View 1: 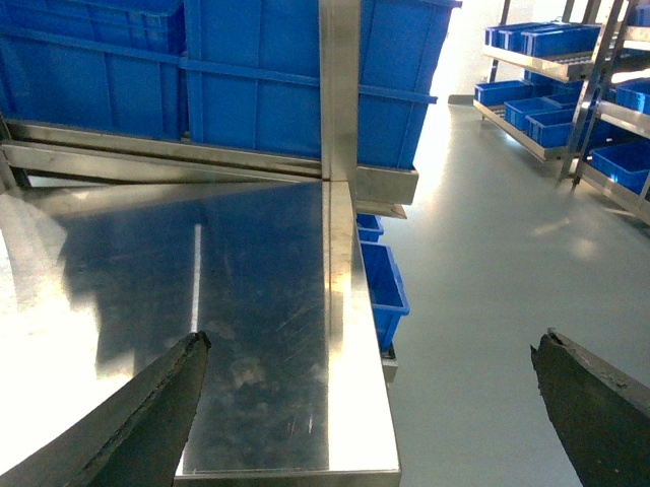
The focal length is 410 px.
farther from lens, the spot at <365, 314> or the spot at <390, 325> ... the spot at <390, 325>
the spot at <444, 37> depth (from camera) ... 69.7 centimetres
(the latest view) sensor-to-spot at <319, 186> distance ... 74.6 centimetres
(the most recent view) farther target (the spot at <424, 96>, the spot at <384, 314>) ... the spot at <384, 314>
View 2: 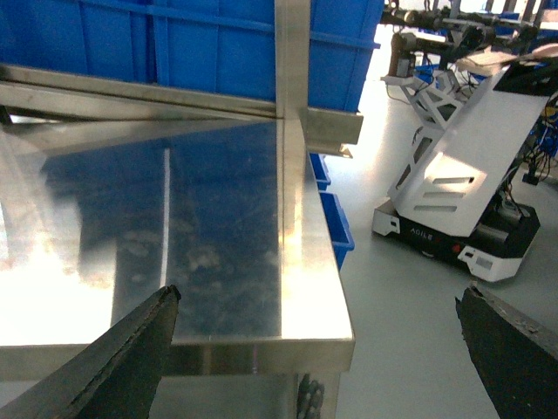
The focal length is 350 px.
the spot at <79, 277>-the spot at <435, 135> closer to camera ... the spot at <79, 277>
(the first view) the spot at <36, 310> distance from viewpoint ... 43.5 centimetres
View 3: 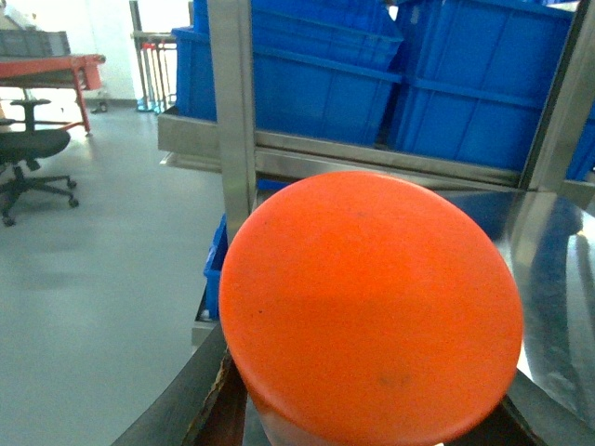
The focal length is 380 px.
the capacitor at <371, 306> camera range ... 6.2 centimetres
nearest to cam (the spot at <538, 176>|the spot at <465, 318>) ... the spot at <465, 318>
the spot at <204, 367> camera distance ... 7.0 centimetres
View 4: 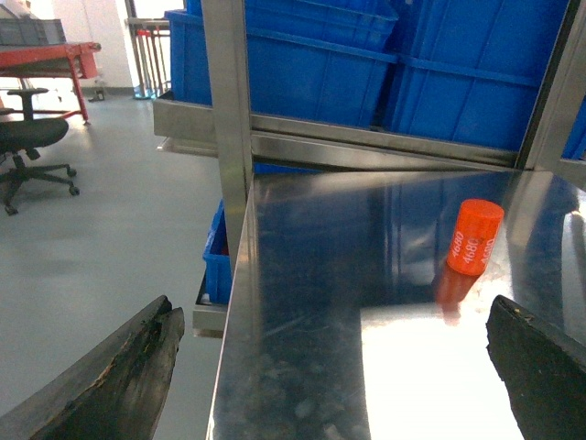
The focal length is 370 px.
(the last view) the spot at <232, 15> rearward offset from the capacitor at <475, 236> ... 15.7 centimetres
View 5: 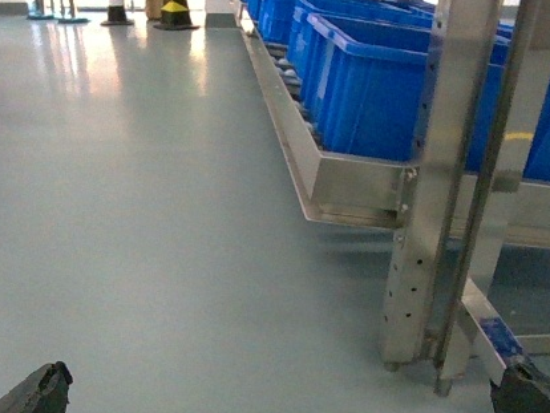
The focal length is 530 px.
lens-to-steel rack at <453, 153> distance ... 74.3 centimetres
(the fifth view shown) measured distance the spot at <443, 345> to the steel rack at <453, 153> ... 31.0 centimetres
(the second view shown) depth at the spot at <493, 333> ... 8.4 centimetres
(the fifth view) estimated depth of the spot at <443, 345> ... 84.8 centimetres
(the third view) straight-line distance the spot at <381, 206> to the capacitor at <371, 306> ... 1.7 centimetres
